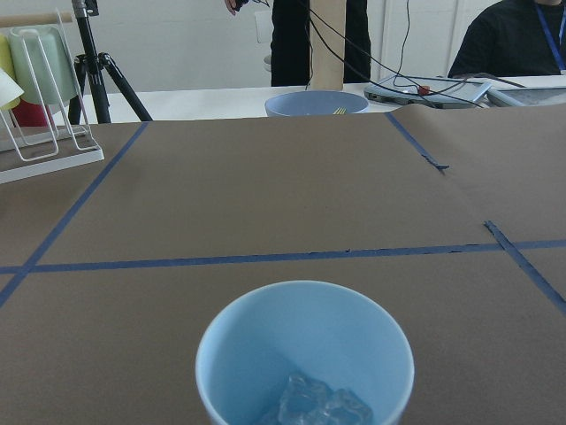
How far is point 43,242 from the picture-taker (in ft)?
1.221

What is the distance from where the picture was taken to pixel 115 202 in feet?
1.429

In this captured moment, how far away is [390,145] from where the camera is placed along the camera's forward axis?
557 mm

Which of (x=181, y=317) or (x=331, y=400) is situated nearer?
(x=331, y=400)

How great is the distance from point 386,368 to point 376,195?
282 millimetres

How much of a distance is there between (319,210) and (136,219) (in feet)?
0.590

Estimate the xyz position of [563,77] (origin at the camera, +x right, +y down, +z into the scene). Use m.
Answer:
(0.899, -0.440, 1.310)

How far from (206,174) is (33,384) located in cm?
29.6

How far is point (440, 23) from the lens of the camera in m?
2.385

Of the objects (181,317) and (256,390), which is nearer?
(256,390)

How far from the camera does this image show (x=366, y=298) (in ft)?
0.571

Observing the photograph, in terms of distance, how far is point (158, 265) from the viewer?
1.106 ft

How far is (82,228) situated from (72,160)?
6.76 inches

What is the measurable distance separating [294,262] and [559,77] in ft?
4.559

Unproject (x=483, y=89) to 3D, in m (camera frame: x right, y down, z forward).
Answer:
(0.527, -0.330, 1.083)

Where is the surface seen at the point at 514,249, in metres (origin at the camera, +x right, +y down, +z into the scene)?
(0.193, 0.029, 0.343)

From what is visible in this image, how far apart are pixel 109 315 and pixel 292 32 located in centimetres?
142.2

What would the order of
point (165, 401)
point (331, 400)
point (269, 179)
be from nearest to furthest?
point (331, 400)
point (165, 401)
point (269, 179)

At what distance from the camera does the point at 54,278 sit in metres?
0.326

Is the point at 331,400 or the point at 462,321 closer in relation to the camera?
the point at 331,400

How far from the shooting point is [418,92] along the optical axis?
105.3 cm

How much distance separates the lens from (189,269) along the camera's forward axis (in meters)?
0.331

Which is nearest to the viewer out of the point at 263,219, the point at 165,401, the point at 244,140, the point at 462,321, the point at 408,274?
the point at 165,401
